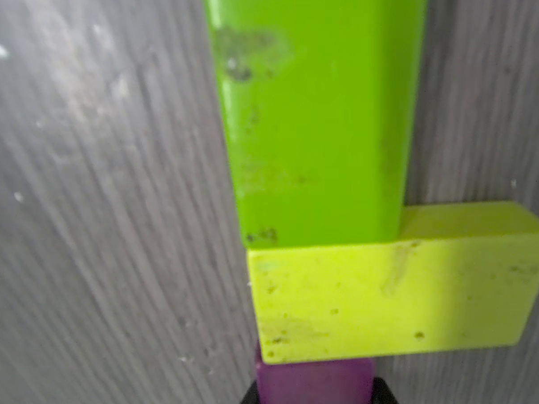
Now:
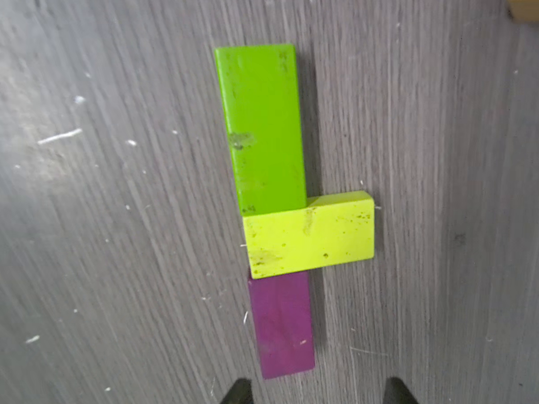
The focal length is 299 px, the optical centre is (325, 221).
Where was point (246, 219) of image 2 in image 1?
[254, 255]
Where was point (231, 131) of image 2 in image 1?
[220, 23]
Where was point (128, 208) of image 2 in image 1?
[20, 198]
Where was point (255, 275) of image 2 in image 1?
[270, 358]
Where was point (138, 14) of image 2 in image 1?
out of view
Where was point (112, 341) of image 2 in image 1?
[37, 403]
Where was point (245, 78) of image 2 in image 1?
out of view
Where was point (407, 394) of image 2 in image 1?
on the gripper
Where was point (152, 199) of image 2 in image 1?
[66, 185]
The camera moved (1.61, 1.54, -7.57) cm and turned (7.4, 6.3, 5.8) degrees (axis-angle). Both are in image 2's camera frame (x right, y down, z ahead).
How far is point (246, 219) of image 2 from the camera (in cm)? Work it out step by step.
Same point in image 1: (254, 255)
Lens distortion: small
With the camera's turn undone = (254, 255) rotated by (-7.4, -6.3, -5.8) degrees = (222, 306)
Parallax in y = 306 - 219 = 87 px
Pixels from centre = 306 - 221 = 85 px
Depth = (focal length * move down - pixels from centre * move ahead) / parallax = (299 * 1.54 - 85 * (-7.57)) / 87 = (460.46 - (-643.45)) / 87 = 1103.91 / 87 = 12.7 cm
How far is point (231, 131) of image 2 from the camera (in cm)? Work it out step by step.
Same point in image 1: (220, 23)
Lens distortion: small, but non-square pixels can throw off triangulation
Depth ~ 11.7 cm
